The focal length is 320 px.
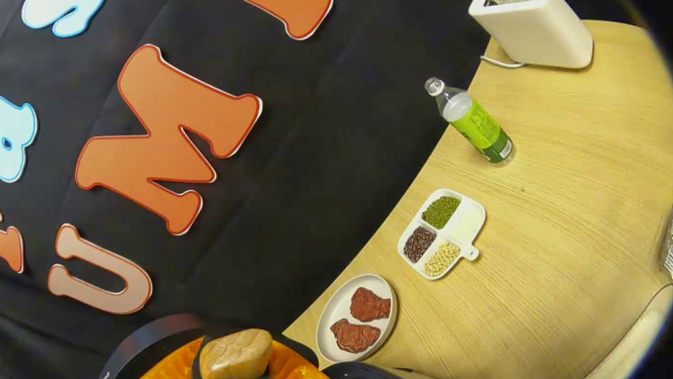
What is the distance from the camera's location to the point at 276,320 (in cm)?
80.0

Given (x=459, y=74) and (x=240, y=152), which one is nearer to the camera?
(x=240, y=152)

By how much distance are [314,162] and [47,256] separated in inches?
29.58

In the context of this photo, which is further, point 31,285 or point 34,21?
point 31,285

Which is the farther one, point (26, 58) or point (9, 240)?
point (9, 240)

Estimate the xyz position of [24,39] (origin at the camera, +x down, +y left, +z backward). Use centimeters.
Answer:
(-41.5, 63.4, -34.5)

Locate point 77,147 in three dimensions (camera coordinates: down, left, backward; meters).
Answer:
(-0.111, 0.532, -0.481)

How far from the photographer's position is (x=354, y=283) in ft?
2.16

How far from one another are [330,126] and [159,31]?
410 mm

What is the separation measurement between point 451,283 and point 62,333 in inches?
43.65

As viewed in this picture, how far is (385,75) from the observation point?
24.78 inches

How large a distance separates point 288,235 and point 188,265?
10.14 inches

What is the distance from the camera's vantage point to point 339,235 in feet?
2.42

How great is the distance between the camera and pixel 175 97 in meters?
0.52

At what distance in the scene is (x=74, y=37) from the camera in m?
0.40

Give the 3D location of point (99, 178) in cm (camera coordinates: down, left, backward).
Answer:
(-3.1, 49.4, -51.9)

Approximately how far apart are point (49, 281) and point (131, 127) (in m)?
0.59

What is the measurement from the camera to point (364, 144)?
67.2 cm

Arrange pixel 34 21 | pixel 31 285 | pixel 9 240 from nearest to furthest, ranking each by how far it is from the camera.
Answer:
pixel 34 21 < pixel 9 240 < pixel 31 285

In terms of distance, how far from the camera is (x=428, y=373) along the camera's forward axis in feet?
1.26

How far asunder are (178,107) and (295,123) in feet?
0.77

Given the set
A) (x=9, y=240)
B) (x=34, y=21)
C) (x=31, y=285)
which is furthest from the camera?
(x=31, y=285)

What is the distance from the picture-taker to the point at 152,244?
61.2 cm
